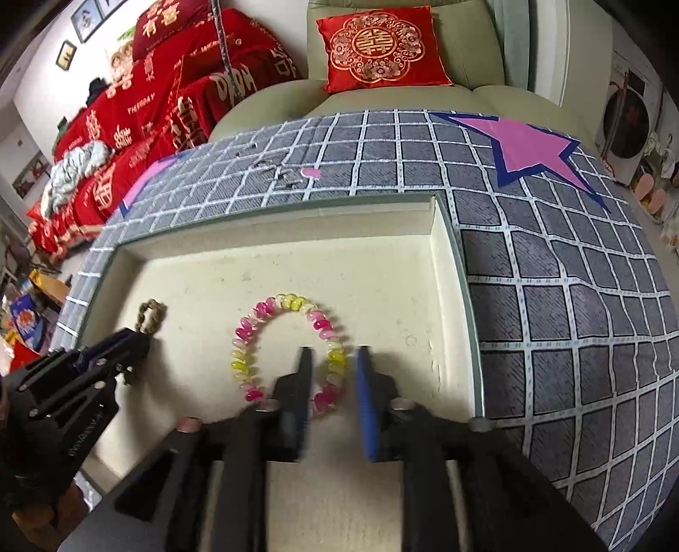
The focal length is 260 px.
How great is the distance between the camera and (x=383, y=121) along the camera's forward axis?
263 mm

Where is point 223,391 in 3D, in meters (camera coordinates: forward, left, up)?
(0.135, 0.064, -0.059)

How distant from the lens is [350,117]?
0.932 ft

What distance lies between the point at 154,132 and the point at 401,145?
1.319 metres

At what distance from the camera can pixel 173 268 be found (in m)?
0.198

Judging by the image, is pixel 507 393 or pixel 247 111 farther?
pixel 247 111

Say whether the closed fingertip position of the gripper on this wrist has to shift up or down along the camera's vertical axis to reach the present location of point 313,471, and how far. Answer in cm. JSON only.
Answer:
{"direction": "down", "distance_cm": 5.2}

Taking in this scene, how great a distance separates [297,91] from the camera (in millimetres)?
612

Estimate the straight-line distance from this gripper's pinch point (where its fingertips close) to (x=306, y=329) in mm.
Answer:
27

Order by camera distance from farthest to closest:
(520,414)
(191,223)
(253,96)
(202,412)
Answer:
1. (253,96)
2. (191,223)
3. (202,412)
4. (520,414)

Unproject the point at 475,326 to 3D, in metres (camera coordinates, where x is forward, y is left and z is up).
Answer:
(0.100, -0.061, -0.016)

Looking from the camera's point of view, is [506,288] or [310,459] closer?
[310,459]

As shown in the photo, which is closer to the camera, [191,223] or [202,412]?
[202,412]

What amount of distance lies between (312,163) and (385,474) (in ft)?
0.840

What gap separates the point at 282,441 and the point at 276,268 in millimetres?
126

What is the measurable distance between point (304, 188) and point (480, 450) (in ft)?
0.725

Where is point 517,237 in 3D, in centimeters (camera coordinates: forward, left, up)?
(15.0, -13.3, 3.8)

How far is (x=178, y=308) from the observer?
17.3 centimetres

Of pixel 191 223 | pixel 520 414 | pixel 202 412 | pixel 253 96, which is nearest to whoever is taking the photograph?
pixel 520 414

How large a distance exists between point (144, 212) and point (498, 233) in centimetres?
40.6

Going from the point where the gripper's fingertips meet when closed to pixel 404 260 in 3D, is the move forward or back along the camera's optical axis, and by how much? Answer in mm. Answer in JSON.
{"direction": "forward", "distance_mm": 29}

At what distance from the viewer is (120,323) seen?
0.182 metres

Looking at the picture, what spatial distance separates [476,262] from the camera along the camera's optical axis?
0.149 metres

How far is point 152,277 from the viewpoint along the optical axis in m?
0.200

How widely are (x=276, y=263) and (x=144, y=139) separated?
1.332 metres

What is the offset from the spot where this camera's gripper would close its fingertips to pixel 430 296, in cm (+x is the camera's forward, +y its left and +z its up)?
(1.3, -5.5, 3.3)

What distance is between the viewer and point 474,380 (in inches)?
3.55
